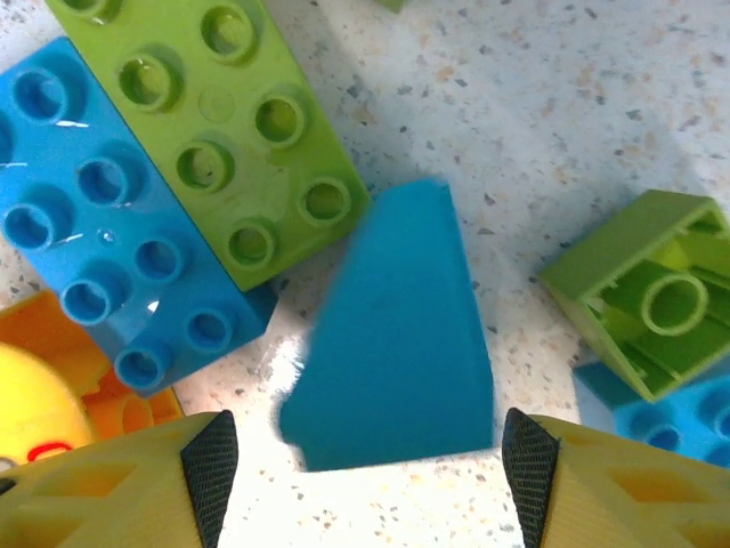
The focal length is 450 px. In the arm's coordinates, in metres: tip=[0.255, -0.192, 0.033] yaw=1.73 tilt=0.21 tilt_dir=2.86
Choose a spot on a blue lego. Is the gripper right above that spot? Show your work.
Blue lego: at (89, 210)
Where the gripper would land: (370, 436)
Gap right in the picture ≈ -0.051 m
Gap up in the picture ≈ 0.047 m
Picture right, in the arm's axes = (cos(yaw), sin(yaw)) = (cos(1.73), sin(1.73)) = (-0.159, 0.987)
Picture up, in the arm's axes = (-sin(yaw), cos(yaw)) = (-0.987, -0.159)
Move = gap right × picture right + gap up × picture up = -0.051 × (-0.159, 0.987) + 0.047 × (-0.987, -0.159) = (-0.038, -0.058) m
Target = tip + move = (0.255, -0.192) + (-0.038, -0.058) = (0.217, -0.250) m
Distance to move = √((-0.038)² + (-0.058)²) = 0.069 m
Lined up (within 0.02 m)? 0.069 ≥ 0.02, so no
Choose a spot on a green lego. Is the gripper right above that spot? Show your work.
Green lego: at (203, 79)
Where the gripper would land: (370, 436)
Gap right in the picture ≈ -0.028 m
Gap up in the picture ≈ 0.069 m
Picture right, in the arm's axes = (cos(yaw), sin(yaw)) = (cos(1.73), sin(1.73)) = (-0.159, 0.987)
Picture up, in the arm's axes = (-sin(yaw), cos(yaw)) = (-0.987, -0.159)
Move = gap right × picture right + gap up × picture up = -0.028 × (-0.159, 0.987) + 0.069 × (-0.987, -0.159) = (-0.064, -0.039) m
Target = tip + move = (0.255, -0.192) + (-0.064, -0.039) = (0.191, -0.231) m
Distance to move = √((-0.064)² + (-0.039)²) = 0.075 m
Lined up (within 0.02 m)? 0.075 ≥ 0.02, so no
